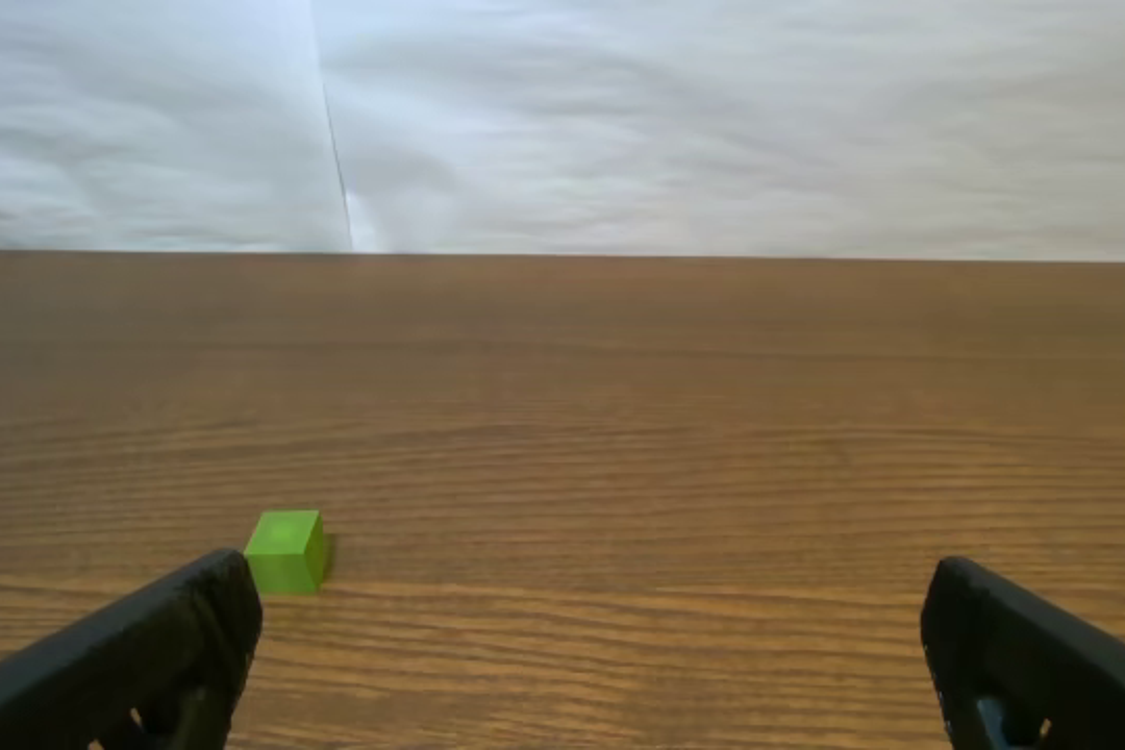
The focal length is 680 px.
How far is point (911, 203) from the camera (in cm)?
58.7
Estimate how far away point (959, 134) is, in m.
0.553
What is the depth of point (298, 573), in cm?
29.7
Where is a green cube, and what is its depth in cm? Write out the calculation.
Position in the image: (290, 553)
Edge pixels: (286, 511), (286, 592)
Size in the image = 592 - 511 = 81 px
True size ≈ 3.6 cm
Distance = focal length * true size / size in the image = 680 * 3.6 / 81 = 30.2 cm
